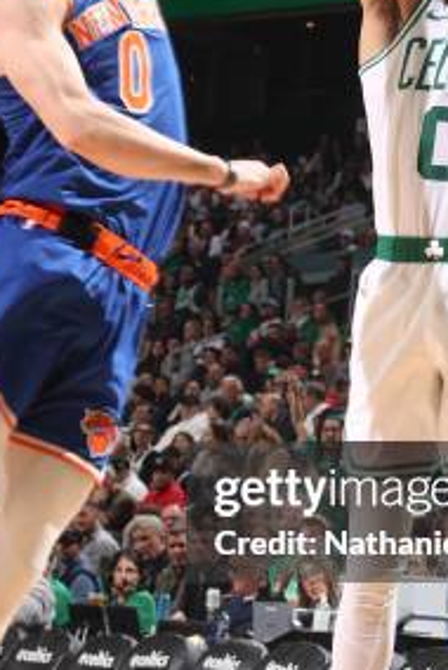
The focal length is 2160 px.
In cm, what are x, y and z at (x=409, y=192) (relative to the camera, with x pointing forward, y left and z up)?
(593, -51, 39)

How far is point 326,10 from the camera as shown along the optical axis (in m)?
27.7

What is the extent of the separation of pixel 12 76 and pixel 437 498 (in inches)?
66.1

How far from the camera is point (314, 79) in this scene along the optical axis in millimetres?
29929

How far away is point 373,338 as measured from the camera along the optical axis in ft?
19.4

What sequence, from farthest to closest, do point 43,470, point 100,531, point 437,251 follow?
point 100,531, point 437,251, point 43,470

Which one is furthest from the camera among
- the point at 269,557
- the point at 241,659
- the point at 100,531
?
the point at 100,531

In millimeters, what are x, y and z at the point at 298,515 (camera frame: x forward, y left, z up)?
(6214, -214, -518)

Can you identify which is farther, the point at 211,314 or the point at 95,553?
the point at 211,314

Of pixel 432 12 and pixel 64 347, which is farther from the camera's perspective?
pixel 432 12

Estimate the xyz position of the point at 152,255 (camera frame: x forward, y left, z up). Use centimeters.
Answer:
(514, 17, 19)

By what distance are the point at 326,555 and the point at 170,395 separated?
965 centimetres

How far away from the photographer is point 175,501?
12.0 m

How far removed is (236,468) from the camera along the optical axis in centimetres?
730

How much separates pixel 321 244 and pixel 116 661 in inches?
440

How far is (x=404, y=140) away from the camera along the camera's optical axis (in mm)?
5938

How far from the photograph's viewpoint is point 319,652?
9701 millimetres

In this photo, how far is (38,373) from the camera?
4861 mm

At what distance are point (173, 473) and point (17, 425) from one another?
772cm

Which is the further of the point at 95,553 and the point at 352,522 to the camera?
the point at 95,553

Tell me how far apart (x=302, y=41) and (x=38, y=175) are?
25469mm

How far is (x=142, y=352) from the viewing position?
18719 millimetres

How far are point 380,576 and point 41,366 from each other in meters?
1.47
